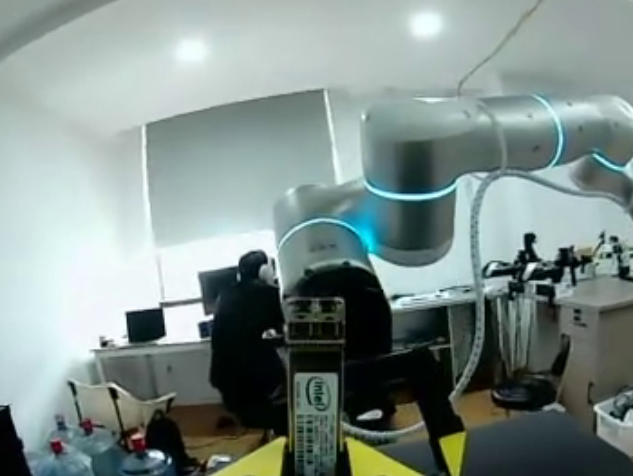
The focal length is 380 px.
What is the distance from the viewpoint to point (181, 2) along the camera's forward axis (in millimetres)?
1649

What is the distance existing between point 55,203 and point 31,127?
0.580 m

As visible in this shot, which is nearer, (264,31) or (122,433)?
(122,433)

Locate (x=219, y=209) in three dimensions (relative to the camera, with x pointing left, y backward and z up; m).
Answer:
(0.786, -3.046, 0.249)

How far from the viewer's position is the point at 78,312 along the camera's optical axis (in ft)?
7.462

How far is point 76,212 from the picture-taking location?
244.7 cm

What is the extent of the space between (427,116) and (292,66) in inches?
101.79

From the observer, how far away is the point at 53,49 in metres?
1.610

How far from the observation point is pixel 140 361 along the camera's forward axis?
9.583 ft

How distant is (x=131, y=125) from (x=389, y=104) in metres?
3.322

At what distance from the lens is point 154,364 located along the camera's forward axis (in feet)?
9.757

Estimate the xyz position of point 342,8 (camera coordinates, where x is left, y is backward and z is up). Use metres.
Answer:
(-0.152, -1.952, 1.369)

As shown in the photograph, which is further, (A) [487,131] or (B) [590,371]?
(B) [590,371]

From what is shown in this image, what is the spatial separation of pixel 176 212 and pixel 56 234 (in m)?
1.076

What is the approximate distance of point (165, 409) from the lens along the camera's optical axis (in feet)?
6.180

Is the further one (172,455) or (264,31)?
(264,31)

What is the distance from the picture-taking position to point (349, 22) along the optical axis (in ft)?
6.936
